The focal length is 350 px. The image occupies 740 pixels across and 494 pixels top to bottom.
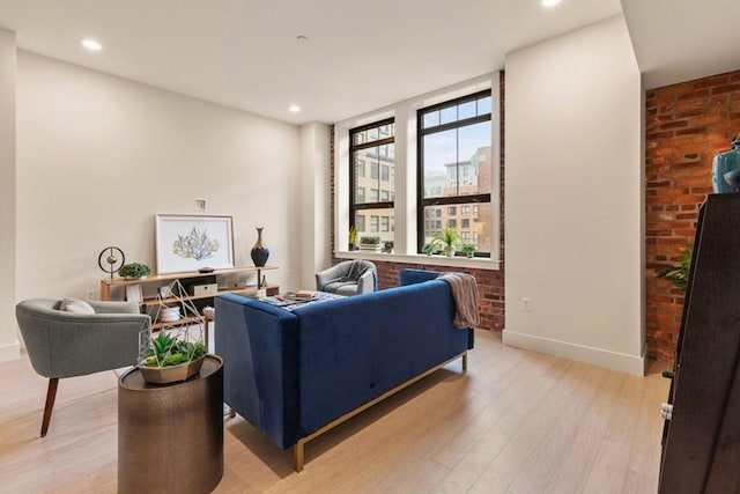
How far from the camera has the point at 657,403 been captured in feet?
7.98

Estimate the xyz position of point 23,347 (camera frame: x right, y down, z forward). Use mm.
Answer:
(-3493, 1015, 3574)

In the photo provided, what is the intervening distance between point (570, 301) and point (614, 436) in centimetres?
137

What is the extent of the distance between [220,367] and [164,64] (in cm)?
358

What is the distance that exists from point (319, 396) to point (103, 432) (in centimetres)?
141

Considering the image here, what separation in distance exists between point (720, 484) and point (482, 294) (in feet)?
11.0

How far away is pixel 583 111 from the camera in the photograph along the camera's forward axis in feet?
10.2

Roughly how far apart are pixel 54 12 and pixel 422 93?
145 inches

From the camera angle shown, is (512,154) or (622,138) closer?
(622,138)

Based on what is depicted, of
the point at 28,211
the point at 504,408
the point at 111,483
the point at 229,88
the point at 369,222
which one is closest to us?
the point at 111,483

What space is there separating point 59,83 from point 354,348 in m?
4.27

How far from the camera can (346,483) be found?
5.59 ft

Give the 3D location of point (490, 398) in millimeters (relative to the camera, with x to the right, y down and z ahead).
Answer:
(864, 1084, 2535)

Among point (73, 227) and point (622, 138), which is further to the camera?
point (73, 227)

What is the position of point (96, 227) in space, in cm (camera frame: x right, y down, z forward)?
(-307, -22, 398)

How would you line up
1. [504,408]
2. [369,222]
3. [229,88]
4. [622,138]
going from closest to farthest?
[504,408] < [622,138] < [229,88] < [369,222]

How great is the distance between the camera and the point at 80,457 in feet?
6.22

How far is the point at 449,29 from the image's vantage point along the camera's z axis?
124 inches

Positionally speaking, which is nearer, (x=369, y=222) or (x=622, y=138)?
(x=622, y=138)

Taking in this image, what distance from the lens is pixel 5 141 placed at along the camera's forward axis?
3180 mm

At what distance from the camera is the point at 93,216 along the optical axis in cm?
396

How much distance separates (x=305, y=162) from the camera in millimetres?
5996

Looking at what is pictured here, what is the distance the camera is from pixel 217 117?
4973 mm
